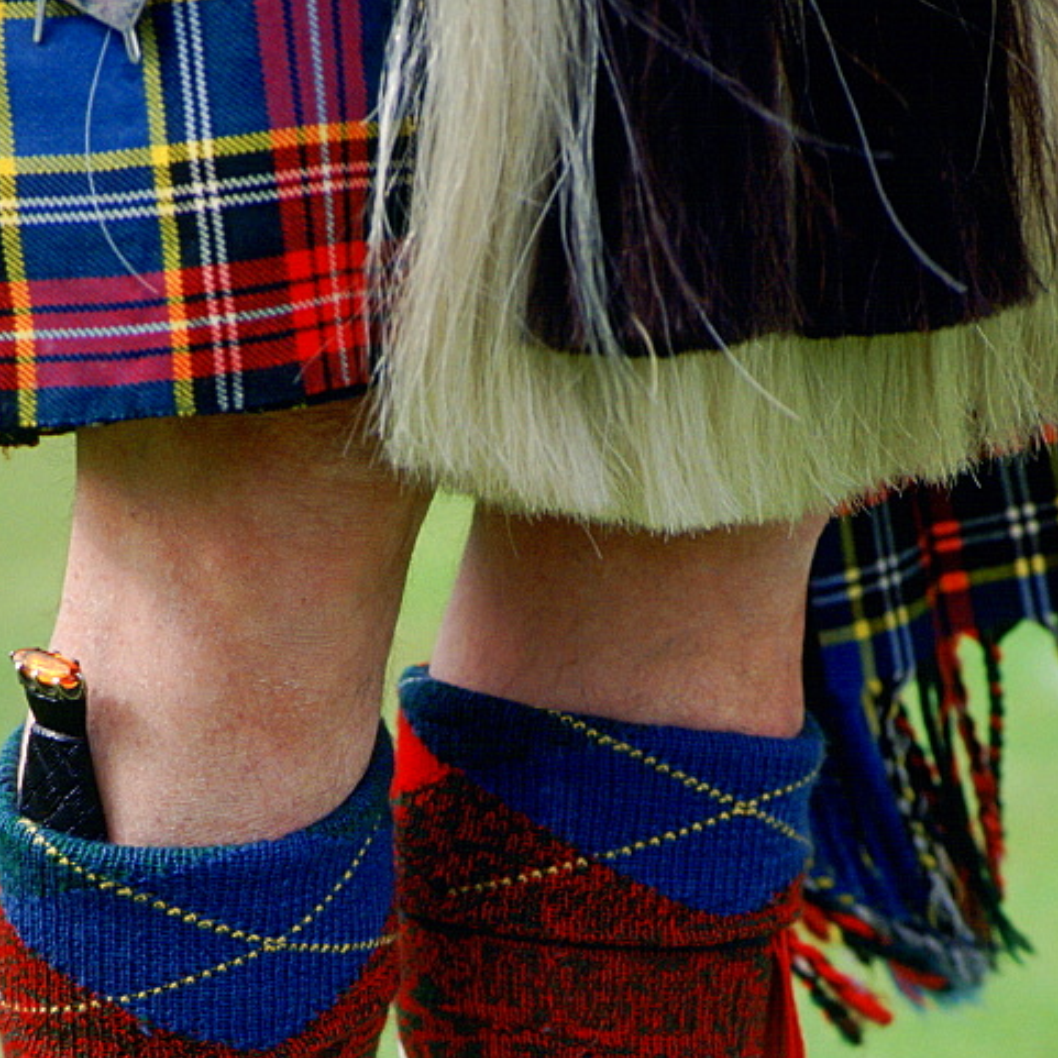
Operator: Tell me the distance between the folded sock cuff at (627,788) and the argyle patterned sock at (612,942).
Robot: 0.06 m
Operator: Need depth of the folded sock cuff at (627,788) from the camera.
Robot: The depth is 1.39 m.
